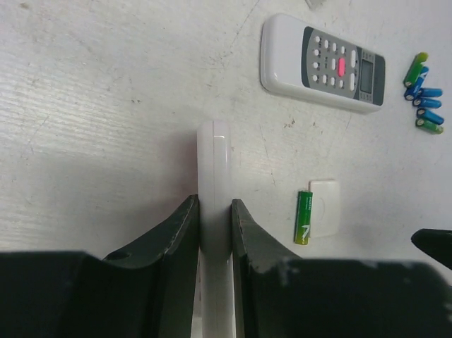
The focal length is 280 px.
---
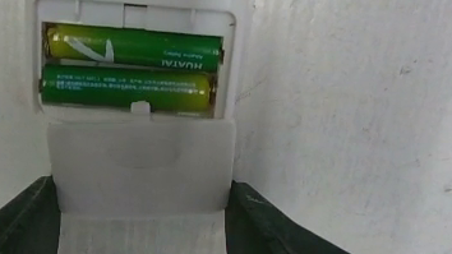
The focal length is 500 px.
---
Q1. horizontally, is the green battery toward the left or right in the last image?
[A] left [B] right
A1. [A] left

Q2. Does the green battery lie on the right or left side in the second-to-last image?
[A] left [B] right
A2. [B] right

